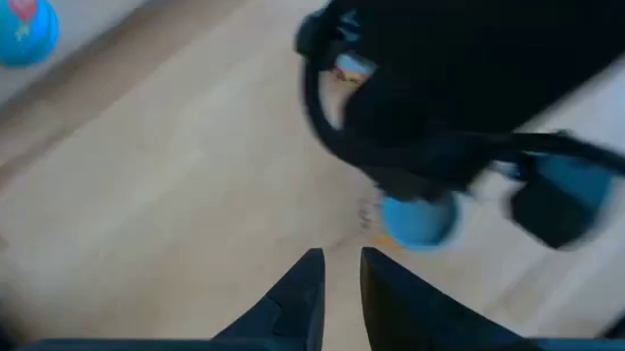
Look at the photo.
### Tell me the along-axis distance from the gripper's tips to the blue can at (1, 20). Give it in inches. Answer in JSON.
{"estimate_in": 7.2}

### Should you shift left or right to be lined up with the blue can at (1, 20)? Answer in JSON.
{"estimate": "left"}

